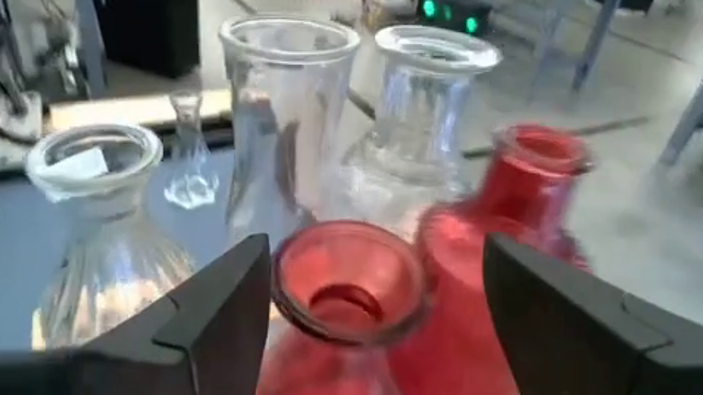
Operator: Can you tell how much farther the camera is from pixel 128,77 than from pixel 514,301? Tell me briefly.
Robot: Estimated 2.56 m.
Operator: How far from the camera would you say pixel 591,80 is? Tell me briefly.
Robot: Its depth is about 3.65 m.
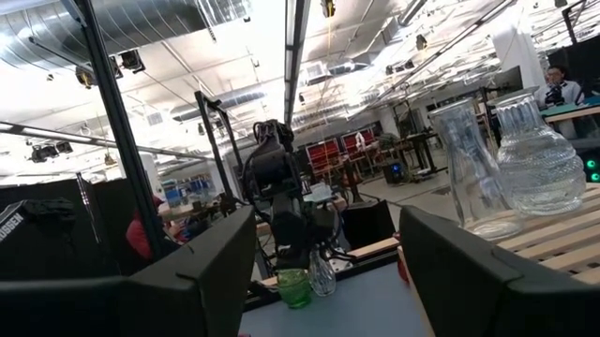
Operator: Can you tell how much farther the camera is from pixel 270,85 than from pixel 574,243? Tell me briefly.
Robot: Estimated 4.97 m.
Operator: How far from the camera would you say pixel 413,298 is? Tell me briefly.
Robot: Its depth is about 0.56 m.
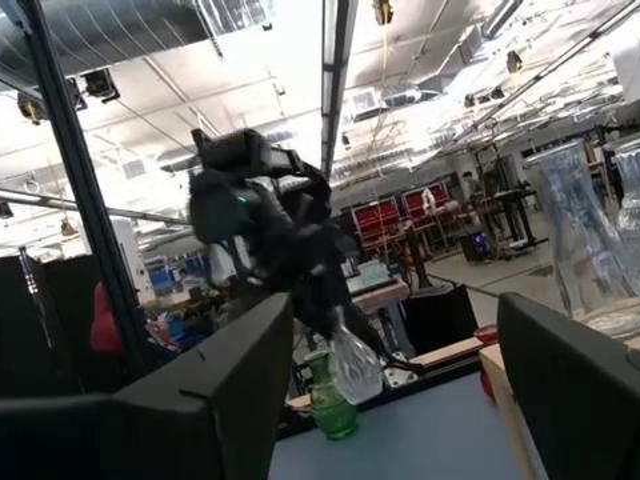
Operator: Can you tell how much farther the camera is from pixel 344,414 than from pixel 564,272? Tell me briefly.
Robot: Estimated 0.35 m.
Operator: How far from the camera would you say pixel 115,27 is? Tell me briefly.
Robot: Its depth is about 2.42 m.
